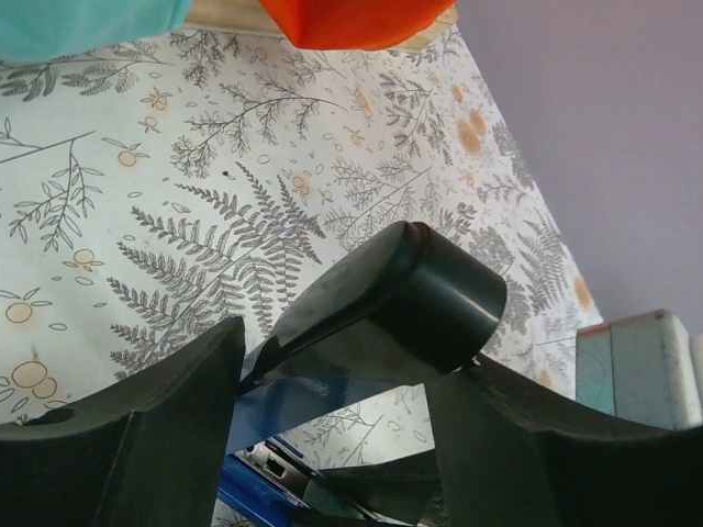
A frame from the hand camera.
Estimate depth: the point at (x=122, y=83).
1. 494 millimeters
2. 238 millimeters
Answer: 2
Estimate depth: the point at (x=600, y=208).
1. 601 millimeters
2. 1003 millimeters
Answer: 1
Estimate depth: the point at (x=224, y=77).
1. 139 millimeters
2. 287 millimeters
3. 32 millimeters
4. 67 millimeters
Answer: 2
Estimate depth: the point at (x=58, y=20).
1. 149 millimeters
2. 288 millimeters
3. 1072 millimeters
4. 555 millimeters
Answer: 1
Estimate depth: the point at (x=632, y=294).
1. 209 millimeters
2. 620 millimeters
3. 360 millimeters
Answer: 2
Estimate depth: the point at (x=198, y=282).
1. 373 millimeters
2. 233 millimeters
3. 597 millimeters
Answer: 2
